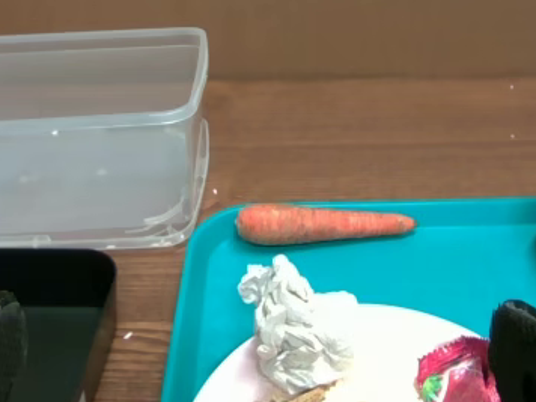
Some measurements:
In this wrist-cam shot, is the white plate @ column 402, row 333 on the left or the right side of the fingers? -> right
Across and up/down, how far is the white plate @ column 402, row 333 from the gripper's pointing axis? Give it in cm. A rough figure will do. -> right: 8 cm and down: 14 cm
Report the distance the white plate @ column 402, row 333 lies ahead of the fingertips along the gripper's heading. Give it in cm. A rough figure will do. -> approximately 13 cm
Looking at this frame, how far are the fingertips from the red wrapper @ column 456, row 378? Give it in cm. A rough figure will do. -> approximately 18 cm
